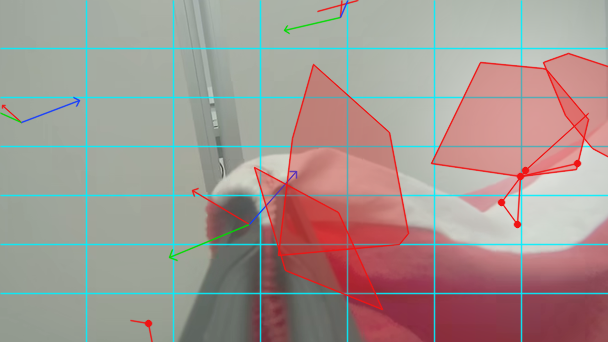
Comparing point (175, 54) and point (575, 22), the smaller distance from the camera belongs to point (175, 54).
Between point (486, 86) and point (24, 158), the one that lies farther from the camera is point (486, 86).
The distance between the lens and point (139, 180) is 53.2 cm.
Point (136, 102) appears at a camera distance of 51.5 cm.
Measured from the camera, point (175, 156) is 55.1 cm away.
